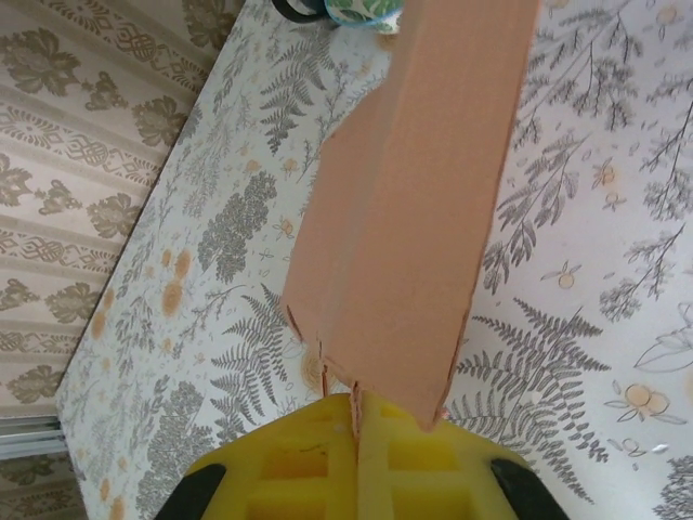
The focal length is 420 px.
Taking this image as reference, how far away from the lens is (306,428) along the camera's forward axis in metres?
0.074

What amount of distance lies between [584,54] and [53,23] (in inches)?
19.78

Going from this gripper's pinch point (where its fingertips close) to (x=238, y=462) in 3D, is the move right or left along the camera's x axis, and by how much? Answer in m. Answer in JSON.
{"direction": "left", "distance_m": 0.019}

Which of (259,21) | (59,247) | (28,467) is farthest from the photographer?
(28,467)

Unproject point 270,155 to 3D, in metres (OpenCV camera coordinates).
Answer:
(-0.081, -0.107, 0.429)

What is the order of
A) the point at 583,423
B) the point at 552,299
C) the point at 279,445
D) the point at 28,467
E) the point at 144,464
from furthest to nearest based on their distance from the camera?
1. the point at 28,467
2. the point at 144,464
3. the point at 552,299
4. the point at 583,423
5. the point at 279,445

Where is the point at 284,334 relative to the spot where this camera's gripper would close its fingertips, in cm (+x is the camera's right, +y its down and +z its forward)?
(-5.9, 2.9, 27.1)

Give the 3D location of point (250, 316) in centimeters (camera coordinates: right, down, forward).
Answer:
(-9.3, 5.3, 39.5)

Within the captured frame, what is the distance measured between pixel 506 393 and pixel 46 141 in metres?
0.544

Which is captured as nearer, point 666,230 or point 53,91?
point 666,230

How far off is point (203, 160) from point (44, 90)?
17.8 cm

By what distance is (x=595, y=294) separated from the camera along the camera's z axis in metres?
0.230

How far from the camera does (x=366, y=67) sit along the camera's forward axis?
0.373m

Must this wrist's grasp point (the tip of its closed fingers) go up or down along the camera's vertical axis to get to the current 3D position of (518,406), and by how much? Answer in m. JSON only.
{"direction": "down", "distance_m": 0.050}

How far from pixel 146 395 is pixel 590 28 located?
529 millimetres

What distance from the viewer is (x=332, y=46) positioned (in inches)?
15.97

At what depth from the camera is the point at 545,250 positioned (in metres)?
0.250

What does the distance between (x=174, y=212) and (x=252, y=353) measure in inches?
9.27

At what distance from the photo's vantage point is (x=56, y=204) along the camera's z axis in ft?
1.699

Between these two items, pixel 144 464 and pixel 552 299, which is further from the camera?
pixel 144 464

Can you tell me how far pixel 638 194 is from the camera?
22.8cm

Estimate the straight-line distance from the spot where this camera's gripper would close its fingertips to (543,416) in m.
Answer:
0.183

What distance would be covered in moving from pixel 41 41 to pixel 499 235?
0.499 metres

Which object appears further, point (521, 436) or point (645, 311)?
point (521, 436)

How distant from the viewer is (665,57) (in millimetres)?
234

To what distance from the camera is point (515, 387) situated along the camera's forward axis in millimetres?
245

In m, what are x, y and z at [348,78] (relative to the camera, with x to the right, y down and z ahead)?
(-0.002, -0.166, 0.383)
